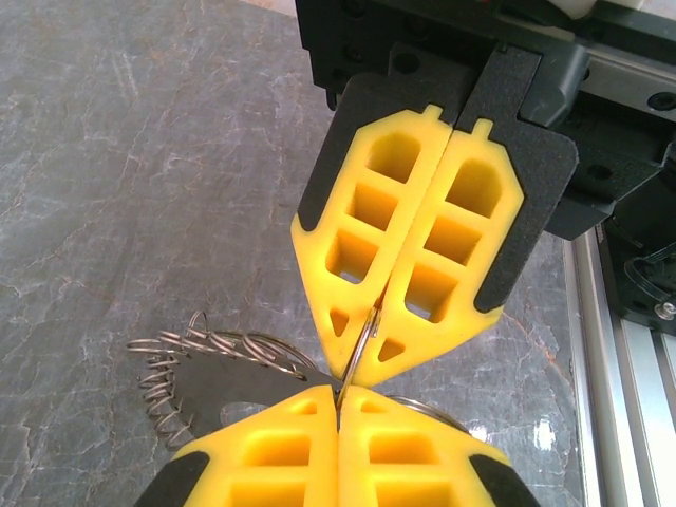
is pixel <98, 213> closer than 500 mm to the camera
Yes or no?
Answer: yes
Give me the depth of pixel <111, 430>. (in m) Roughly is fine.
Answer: 0.21 m
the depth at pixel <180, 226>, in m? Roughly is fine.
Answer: 0.30 m
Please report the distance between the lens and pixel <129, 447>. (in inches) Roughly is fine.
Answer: 8 in
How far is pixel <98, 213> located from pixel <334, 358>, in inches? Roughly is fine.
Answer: 10 in
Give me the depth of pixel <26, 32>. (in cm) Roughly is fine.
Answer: 43 cm
